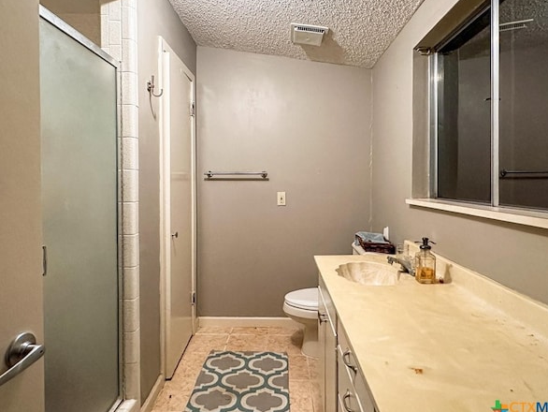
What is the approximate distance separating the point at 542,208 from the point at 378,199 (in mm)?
1440

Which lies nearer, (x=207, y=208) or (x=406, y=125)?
(x=406, y=125)

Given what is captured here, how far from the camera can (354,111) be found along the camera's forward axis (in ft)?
8.74

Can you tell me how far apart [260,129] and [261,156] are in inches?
9.2

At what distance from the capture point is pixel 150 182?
172 cm

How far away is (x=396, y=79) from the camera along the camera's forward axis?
2.03 meters

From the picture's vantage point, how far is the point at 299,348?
238 centimetres

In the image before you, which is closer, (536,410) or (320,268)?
(536,410)

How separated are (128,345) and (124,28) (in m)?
1.52

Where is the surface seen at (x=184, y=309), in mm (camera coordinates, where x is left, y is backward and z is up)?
(676, -2345, -782)

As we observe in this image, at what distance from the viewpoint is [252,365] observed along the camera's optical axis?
216 cm

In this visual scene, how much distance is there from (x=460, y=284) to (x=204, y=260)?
202cm

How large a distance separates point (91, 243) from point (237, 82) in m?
1.88

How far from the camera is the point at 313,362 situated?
7.17 feet

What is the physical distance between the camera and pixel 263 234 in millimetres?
2715

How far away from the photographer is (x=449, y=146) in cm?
169

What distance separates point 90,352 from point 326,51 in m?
2.41

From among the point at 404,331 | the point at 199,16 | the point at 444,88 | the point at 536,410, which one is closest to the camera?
the point at 536,410

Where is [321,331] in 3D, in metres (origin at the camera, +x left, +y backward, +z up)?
(-0.24, -1.60, -0.65)

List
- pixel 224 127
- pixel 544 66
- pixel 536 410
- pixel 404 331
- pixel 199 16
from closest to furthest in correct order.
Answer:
pixel 536 410 → pixel 404 331 → pixel 544 66 → pixel 199 16 → pixel 224 127

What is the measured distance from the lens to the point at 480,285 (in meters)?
1.12

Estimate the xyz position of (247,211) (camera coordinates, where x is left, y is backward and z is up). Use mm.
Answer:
(234, -2704, -45)
